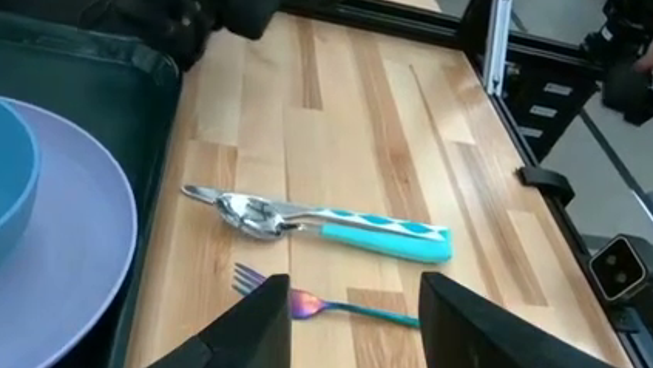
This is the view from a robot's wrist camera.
### What is the depth value of the point at (300, 333)?
13.2 inches

### How far back from the lens is the point at (479, 152)?
22.3 inches

### Is the point at (633, 6) located more distant from the camera compared to the point at (111, 190)? Yes or no?
Yes

### Can you tell if the point at (269, 13) is closer to the camera than the point at (644, 359)? Yes or no?
No

### The point at (558, 107) is how far from the camera?
32.5 inches

### Now find how far the point at (479, 152) is from the point at (300, 333).
12.9 inches

### Distance, the point at (644, 359) to the point at (111, 190)?
17.0 inches

